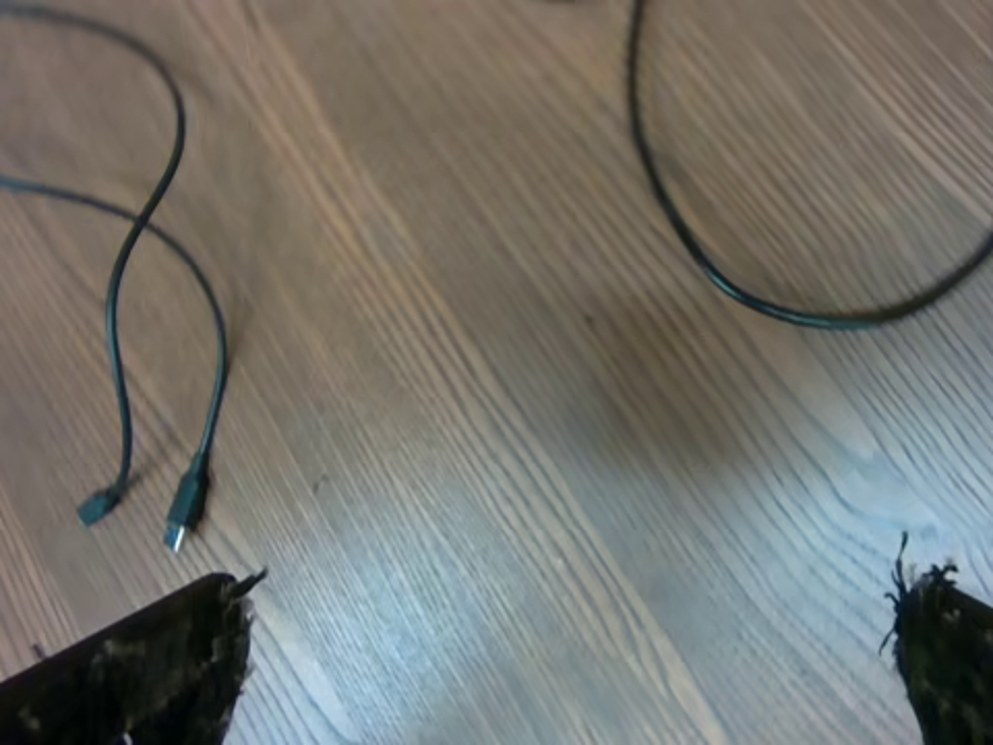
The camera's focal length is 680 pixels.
> What lateral offset separates the small plug at pixel (191, 495) from the gripper's fingertips?
Left: 0.200 m.
> How far does the TCP still need to travel forward to reach the level of the small plug at pixel (191, 495)?
0.212 m.
